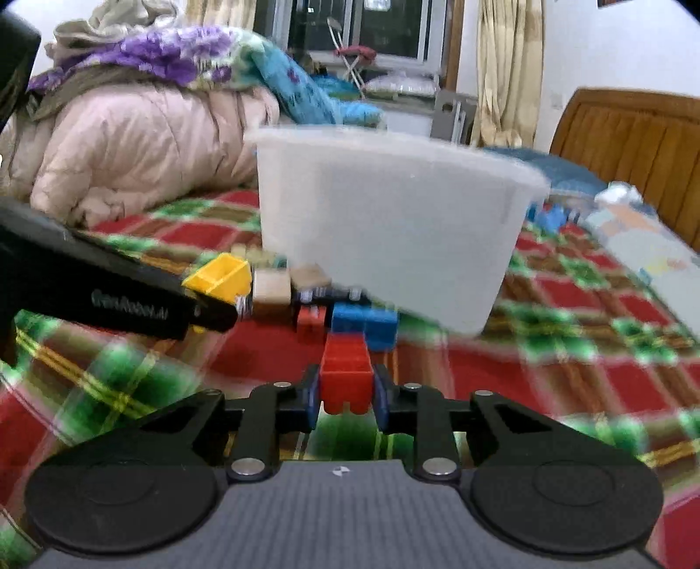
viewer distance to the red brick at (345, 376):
12 cm
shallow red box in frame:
nope
